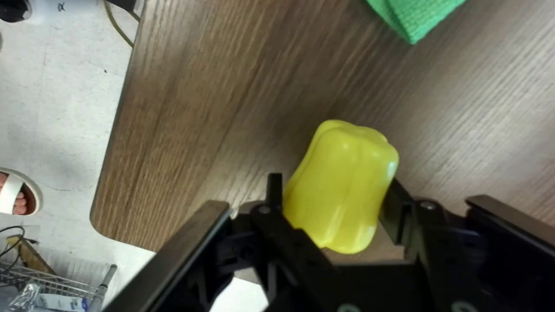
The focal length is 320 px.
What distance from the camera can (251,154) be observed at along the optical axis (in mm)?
197

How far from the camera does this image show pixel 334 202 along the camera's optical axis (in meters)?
0.146

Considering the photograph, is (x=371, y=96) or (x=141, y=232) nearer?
(x=371, y=96)

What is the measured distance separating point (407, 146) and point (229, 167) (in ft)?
0.364

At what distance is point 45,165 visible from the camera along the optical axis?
106.7 centimetres

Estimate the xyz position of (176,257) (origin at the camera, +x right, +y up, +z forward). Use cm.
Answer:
(-3.1, -3.0, 9.5)

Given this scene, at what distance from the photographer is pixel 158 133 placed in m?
0.190

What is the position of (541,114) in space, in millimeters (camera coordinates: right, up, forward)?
(149, 24, 181)

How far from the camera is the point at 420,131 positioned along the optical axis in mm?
188

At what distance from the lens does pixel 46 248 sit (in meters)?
1.262

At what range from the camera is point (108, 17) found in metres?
0.834

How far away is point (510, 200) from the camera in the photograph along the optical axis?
214 millimetres

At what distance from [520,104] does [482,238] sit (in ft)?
0.351

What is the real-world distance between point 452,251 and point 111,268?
1.491 m

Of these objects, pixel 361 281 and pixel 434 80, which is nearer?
pixel 361 281

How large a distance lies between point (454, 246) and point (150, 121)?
164 millimetres

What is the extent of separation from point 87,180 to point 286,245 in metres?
1.208

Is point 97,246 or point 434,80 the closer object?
point 434,80

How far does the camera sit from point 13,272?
1.209m

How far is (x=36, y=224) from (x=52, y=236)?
0.236 ft

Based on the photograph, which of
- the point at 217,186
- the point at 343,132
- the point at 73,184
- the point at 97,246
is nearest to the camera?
the point at 343,132

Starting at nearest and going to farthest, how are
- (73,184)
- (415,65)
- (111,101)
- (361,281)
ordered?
(361,281) < (415,65) < (111,101) < (73,184)

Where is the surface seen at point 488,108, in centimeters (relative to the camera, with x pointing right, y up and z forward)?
(11.8, 2.7, 18.0)
